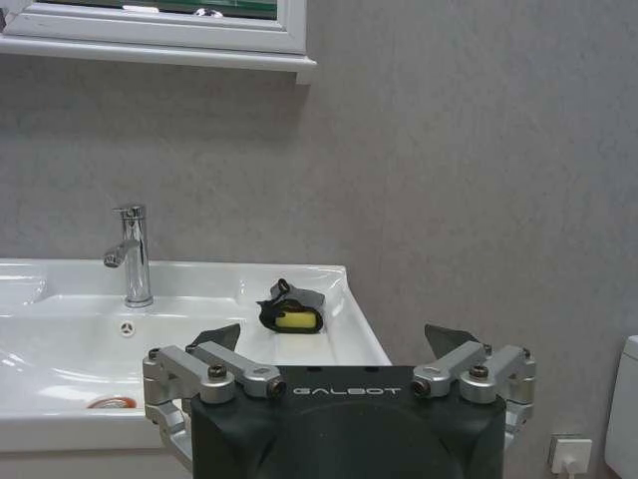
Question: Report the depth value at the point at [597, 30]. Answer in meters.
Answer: 0.798 m

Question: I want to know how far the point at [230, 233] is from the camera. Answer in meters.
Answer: 0.805 m

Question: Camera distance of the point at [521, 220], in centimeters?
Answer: 85.2 cm

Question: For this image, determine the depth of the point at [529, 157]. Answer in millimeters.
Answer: 830 mm

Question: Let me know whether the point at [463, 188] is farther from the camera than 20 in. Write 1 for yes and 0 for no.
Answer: 1

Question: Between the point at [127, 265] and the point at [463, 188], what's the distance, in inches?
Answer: 27.1 in

